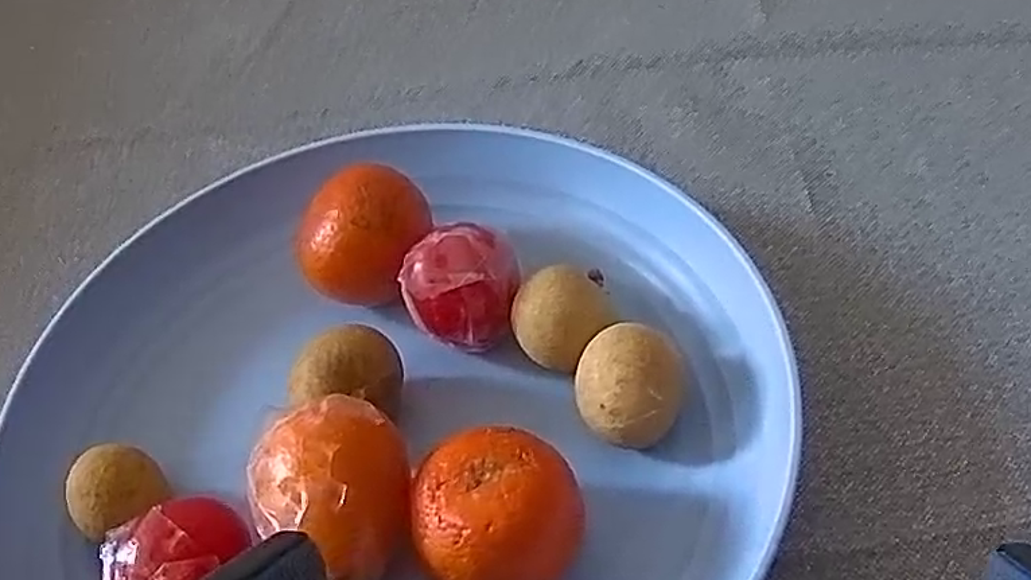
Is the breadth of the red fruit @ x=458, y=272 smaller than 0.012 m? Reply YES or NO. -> NO
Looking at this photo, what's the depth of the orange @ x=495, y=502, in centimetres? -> 20.0 cm
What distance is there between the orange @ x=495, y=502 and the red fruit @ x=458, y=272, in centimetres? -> 6.9 cm
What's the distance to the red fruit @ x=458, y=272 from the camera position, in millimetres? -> 247 mm
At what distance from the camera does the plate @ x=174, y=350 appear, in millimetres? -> 262 mm
